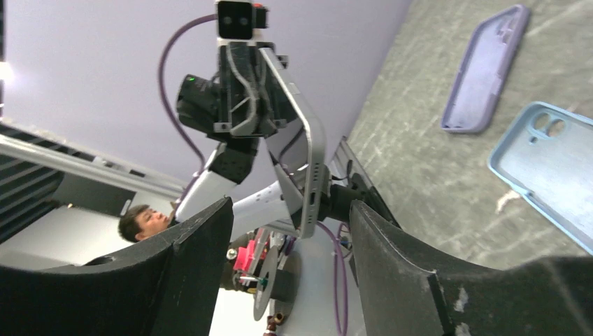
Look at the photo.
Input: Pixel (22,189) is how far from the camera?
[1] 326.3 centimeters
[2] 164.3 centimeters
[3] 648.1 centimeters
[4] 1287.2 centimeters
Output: [1]
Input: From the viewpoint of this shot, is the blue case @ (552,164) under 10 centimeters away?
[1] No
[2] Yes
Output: [1]
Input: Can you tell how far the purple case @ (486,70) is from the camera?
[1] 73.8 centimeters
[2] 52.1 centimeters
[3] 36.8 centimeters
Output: [3]
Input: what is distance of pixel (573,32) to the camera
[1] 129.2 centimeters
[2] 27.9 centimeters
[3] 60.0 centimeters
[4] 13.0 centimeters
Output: [2]
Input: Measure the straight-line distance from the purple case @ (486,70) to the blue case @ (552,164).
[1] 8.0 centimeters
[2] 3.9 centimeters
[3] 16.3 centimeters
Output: [3]
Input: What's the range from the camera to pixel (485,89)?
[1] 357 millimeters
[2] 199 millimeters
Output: [1]
